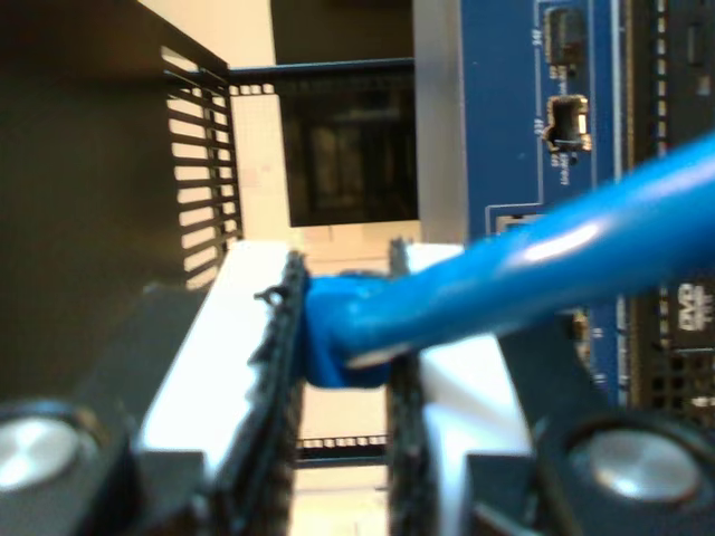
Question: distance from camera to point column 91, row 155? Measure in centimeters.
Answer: About 29 cm.

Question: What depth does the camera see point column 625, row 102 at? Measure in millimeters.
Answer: About 190 mm.

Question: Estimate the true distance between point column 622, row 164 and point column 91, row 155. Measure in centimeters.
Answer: About 22 cm.

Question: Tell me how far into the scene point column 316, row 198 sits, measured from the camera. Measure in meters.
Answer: About 2.39 m.

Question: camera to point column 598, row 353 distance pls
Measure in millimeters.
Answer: About 205 mm.

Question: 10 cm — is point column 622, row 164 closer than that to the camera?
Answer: No.

